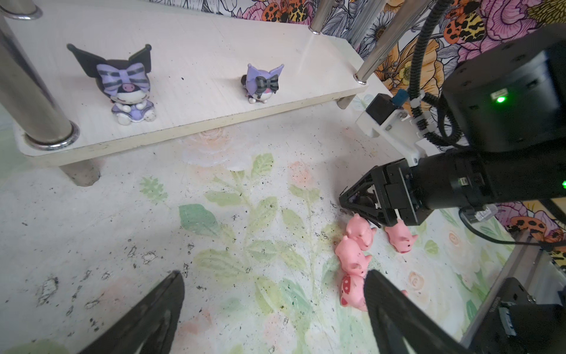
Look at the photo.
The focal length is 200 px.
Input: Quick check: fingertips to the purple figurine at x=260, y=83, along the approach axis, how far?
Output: About 18.2 centimetres.
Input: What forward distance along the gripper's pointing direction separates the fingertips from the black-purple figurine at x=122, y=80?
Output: About 10.3 centimetres.
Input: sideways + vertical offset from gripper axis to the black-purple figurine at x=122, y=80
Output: Left by 11.4 centimetres / up by 7.7 centimetres.
